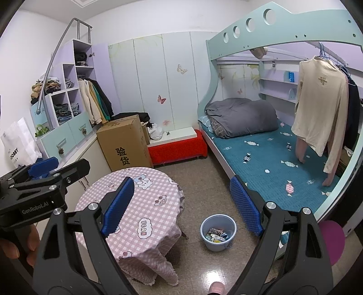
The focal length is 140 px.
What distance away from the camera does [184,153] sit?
1.90 meters

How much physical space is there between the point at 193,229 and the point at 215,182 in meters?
0.64

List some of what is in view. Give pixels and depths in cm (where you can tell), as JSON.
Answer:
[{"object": "purple stool", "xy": [332, 240]}, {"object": "bin", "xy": [218, 231], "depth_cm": 88.4}]

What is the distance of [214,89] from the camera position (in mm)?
1936

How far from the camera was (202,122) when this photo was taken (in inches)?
78.33

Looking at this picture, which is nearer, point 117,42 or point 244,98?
point 117,42

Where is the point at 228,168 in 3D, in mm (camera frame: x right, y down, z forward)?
(400, 254, 1185)

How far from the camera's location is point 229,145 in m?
1.42

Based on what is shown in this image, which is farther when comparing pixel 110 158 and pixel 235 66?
pixel 235 66

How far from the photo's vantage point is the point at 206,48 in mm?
1675

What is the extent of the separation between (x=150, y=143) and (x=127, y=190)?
1.77 m

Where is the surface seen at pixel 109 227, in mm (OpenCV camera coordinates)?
(-43, 52, 62)

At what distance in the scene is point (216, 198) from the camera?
4.343 ft

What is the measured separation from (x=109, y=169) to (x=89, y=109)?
722 mm

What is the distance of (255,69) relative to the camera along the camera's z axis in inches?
73.12

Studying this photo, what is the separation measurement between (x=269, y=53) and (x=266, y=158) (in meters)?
1.51

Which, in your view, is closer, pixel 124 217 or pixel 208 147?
pixel 124 217

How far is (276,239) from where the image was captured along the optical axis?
1.76 inches
